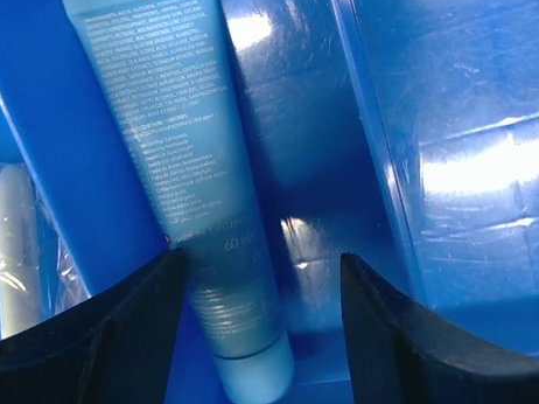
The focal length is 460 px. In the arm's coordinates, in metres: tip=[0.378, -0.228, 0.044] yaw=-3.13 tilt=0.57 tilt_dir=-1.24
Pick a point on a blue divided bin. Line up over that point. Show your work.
Blue divided bin: pixel (443, 63)
Where the gripper would land: (266, 249)
Gap right in the picture ≈ 0.053 m
Gap up in the picture ≈ 0.061 m
Picture right, in the arm's axes = (cos(yaw), sin(yaw)) = (cos(-3.13), sin(-3.13)) = (-1.000, -0.012)
Picture up, in the arm's axes = (-sin(yaw), cos(yaw)) = (0.012, -1.000)
Move = gap right × picture right + gap up × picture up = 0.053 × (-1.000, -0.012) + 0.061 × (0.012, -1.000) = (-0.052, -0.062) m
Target = tip + move = (0.378, -0.228) + (-0.052, -0.062) = (0.326, -0.290) m
Distance to move = √((-0.052)² + (-0.062)²) = 0.081 m
Already lined up (within 0.02 m)? 0.081 ≥ 0.02, so no
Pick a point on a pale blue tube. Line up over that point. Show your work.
Pale blue tube: pixel (151, 29)
Where the gripper would land: (266, 249)
Gap right in the picture ≈ -0.034 m
Gap up in the picture ≈ 0.070 m
Picture right, in the arm's axes = (cos(yaw), sin(yaw)) = (cos(-3.13), sin(-3.13)) = (-1.000, -0.012)
Picture up, in the arm's axes = (-sin(yaw), cos(yaw)) = (0.012, -1.000)
Move = gap right × picture right + gap up × picture up = -0.034 × (-1.000, -0.012) + 0.070 × (0.012, -1.000) = (0.035, -0.070) m
Target = tip + move = (0.378, -0.228) + (0.035, -0.070) = (0.413, -0.298) m
Distance to move = √(0.035² + (-0.070)²) = 0.078 m
Already lined up (within 0.02 m)? 0.078 ≥ 0.02, so no
